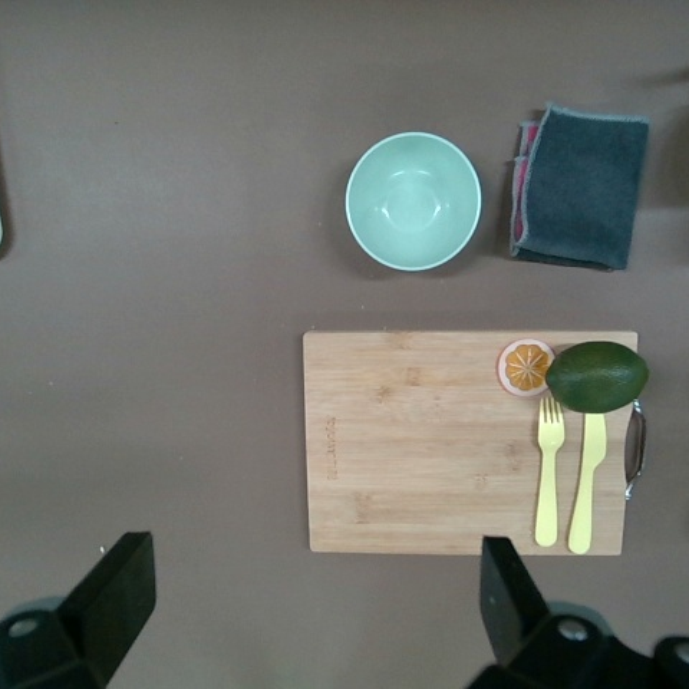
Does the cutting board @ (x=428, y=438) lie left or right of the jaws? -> right
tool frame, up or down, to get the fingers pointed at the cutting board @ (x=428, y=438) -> down
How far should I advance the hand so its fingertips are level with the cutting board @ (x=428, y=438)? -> 39.8 centimeters
